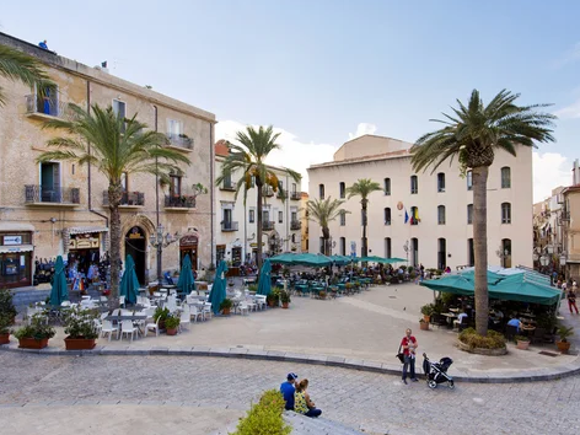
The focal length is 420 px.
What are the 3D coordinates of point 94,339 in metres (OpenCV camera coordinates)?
(-5.66, 3.54, 12.46)

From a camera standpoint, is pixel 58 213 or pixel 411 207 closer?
pixel 58 213

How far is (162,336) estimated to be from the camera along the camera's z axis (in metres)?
14.2

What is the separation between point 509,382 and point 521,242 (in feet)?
96.0

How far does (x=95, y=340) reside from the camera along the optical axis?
12.8 meters

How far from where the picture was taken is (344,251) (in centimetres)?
4738

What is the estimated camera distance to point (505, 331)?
49.0 feet

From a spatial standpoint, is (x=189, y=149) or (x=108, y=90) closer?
(x=108, y=90)

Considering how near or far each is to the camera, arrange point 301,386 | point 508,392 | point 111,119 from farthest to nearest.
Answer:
point 111,119
point 508,392
point 301,386

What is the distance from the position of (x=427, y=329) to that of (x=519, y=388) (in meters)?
6.08

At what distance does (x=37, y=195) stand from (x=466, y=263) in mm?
33900

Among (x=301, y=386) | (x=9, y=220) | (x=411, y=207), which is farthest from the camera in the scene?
(x=411, y=207)

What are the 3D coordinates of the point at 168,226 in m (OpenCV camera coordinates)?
(-8.62, 0.67, 30.58)

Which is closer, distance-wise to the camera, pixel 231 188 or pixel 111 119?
pixel 111 119

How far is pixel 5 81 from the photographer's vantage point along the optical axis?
20.9 metres

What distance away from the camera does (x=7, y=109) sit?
68.6 ft

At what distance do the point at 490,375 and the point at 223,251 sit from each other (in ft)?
93.5

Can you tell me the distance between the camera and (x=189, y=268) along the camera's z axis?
20.9m

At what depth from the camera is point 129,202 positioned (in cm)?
2718

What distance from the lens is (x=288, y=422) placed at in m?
6.90

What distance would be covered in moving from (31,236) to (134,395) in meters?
16.5

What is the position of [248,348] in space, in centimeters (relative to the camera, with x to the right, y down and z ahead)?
(-119, 384, 1239)

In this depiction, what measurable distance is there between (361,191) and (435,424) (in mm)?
30279
